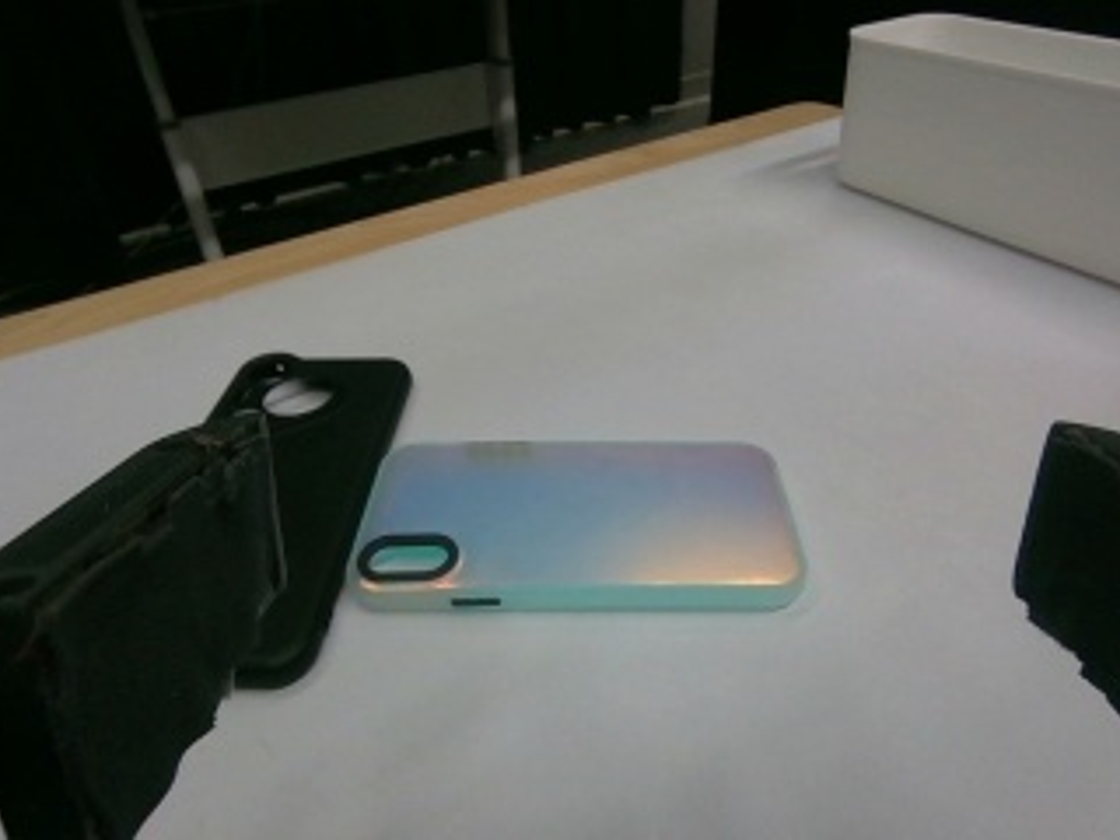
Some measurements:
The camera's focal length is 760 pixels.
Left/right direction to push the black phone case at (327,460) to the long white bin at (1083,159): right.
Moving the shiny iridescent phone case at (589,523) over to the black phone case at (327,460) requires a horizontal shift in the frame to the left.
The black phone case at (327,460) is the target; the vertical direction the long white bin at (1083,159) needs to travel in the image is down.
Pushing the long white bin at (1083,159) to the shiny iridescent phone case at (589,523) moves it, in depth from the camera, closer
